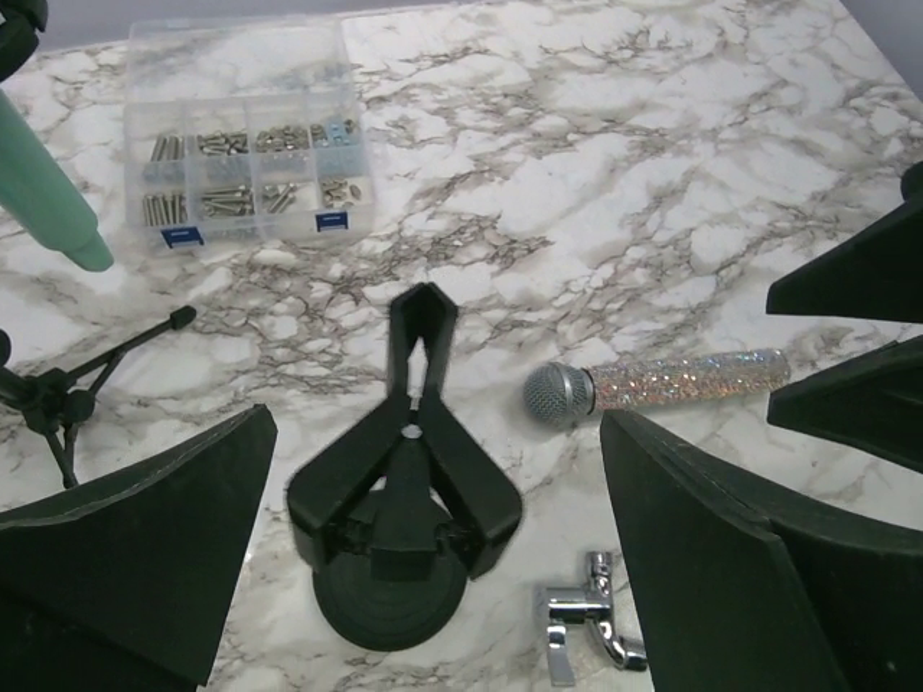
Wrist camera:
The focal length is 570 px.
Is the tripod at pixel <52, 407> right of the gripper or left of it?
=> left
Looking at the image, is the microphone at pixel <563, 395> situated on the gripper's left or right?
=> From what I can see, right.
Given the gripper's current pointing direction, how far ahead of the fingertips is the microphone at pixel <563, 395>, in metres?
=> Close to 0.166 metres.
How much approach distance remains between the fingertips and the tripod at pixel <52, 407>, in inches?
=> That'd be 4.7 inches.
